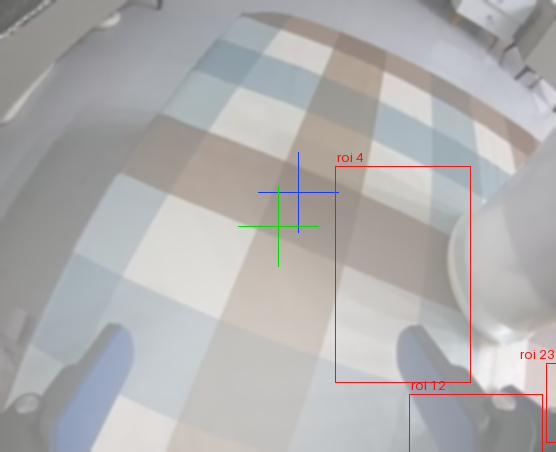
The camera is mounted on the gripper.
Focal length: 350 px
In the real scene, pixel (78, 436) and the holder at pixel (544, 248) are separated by 22.2cm, point to point.
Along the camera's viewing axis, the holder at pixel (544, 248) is 15.6cm out.
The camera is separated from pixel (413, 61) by 111.2cm.
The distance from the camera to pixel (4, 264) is 48.5cm.
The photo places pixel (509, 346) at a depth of 23.3cm.
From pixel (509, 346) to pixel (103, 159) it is 70.9cm.
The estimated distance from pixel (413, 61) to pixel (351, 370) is 122.7cm.
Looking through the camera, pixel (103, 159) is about 63.1cm away.
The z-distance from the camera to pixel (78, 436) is 6.6cm.
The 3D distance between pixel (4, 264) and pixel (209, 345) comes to 53.7cm.
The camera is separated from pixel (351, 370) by 19.9cm.
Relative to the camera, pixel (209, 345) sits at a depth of 18.8cm.
